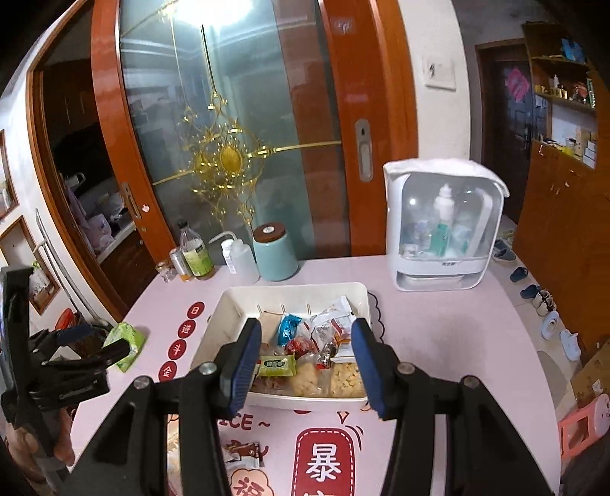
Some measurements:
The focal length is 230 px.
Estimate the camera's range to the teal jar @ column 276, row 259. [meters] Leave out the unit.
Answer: 0.599
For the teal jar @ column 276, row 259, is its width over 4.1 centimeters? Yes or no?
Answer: yes
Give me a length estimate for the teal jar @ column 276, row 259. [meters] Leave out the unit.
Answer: 0.158
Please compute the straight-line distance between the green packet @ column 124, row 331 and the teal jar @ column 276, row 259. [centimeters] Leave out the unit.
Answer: 48.2
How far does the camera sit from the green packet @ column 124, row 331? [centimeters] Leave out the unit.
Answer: 47.4
